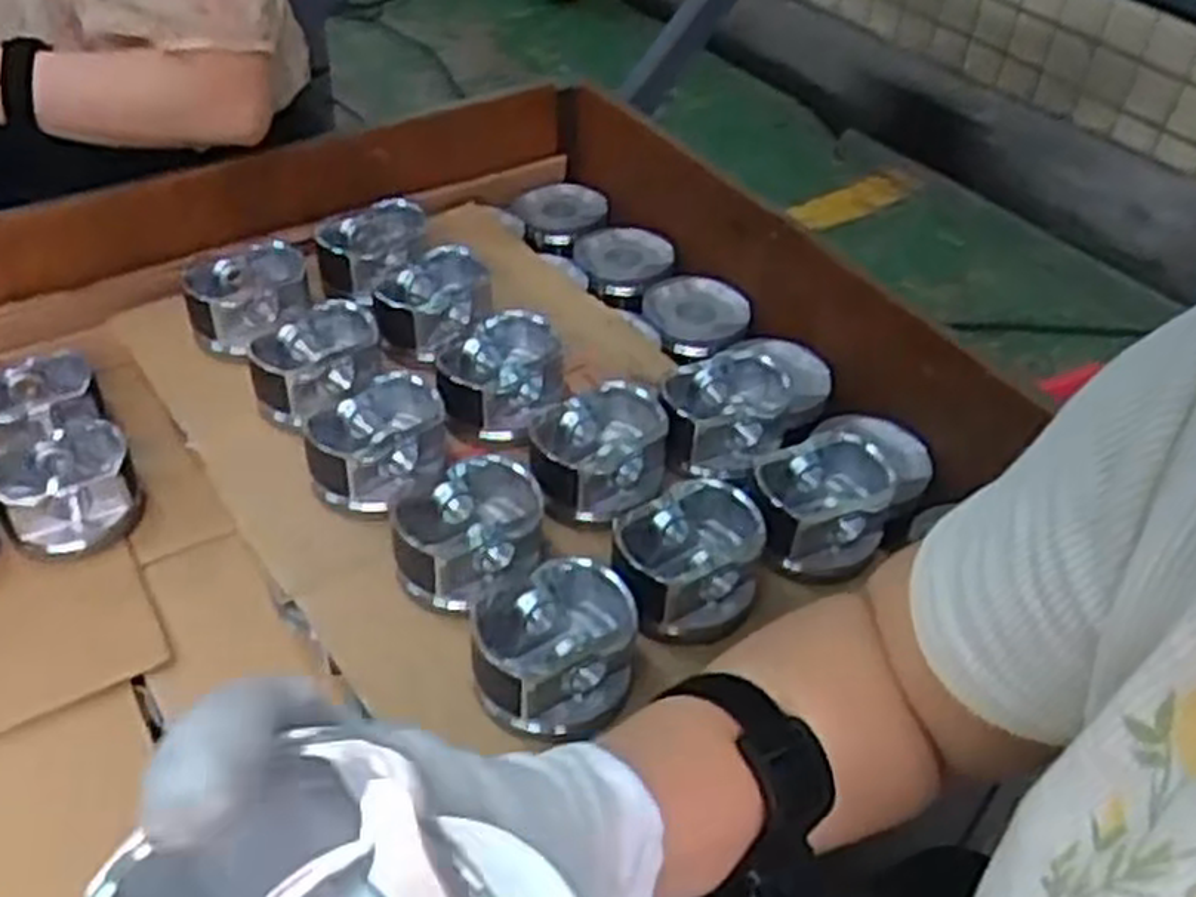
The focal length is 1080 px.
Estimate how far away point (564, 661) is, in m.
0.60
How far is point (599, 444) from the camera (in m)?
0.72
